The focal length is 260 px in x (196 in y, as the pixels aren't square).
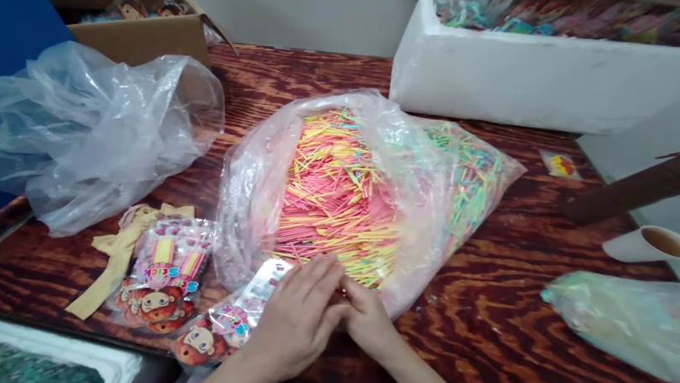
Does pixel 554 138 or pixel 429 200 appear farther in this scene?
pixel 554 138

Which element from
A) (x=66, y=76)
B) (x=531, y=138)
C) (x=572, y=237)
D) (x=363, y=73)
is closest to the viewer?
(x=66, y=76)

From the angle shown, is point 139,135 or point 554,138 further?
point 554,138

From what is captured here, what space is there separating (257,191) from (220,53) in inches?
33.05

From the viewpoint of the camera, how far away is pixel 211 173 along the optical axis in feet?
1.659

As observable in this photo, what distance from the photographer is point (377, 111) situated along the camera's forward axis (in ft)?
1.634

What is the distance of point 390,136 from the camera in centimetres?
46.9

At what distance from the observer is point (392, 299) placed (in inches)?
15.02

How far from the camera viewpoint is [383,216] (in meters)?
0.465

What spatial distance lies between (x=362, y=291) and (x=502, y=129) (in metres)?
0.716

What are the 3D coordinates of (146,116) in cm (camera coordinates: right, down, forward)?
(-24.0, -12.6, 28.3)

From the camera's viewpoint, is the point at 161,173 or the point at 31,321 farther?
the point at 161,173

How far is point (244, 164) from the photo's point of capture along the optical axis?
0.436m

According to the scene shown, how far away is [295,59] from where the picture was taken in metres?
0.911

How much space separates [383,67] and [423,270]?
0.941 metres

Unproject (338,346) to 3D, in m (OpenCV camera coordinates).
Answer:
(-0.005, 0.267, 0.353)

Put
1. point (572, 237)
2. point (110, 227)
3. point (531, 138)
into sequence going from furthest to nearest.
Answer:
point (531, 138), point (572, 237), point (110, 227)

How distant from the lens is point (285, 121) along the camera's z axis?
0.551 meters

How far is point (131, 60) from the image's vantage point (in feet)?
1.431

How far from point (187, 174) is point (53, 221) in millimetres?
242

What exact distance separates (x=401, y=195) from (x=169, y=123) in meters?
0.462

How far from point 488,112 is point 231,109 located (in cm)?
65.8

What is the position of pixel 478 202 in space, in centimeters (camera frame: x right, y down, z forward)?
(22.2, 2.5, 50.6)
